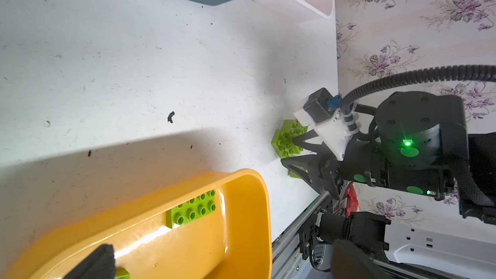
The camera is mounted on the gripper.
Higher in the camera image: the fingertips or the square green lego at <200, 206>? The square green lego at <200, 206>
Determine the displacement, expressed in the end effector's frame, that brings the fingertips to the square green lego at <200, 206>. Left 3.0 cm, down 10.4 cm and forward 12.9 cm
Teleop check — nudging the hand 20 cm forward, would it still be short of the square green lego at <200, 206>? No
